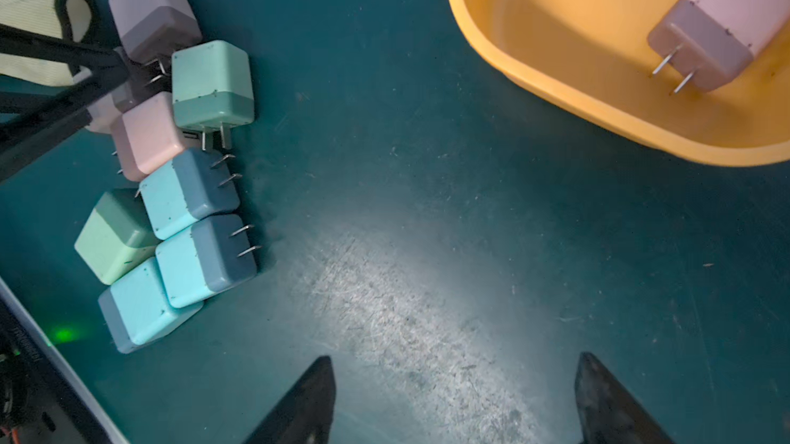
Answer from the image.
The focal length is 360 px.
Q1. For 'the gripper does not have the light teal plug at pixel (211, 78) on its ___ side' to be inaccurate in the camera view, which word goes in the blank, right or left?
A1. Left.

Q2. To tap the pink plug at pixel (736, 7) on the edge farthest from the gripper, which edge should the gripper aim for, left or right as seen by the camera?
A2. Right.

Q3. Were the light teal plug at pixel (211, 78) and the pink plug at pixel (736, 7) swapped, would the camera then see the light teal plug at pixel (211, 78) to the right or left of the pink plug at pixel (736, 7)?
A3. Right.

